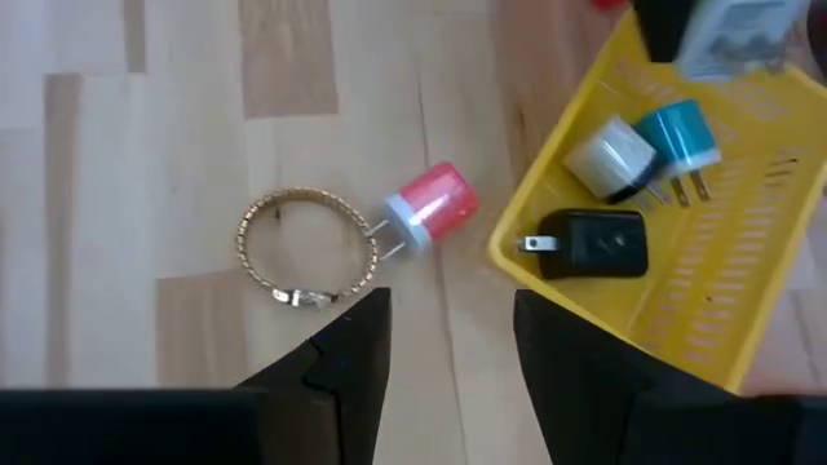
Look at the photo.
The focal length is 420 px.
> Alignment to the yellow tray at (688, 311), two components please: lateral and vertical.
right: 11.8 centimeters and down: 4.7 centimeters
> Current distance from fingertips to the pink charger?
around 8.1 centimeters
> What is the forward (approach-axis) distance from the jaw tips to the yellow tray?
around 7.5 centimeters
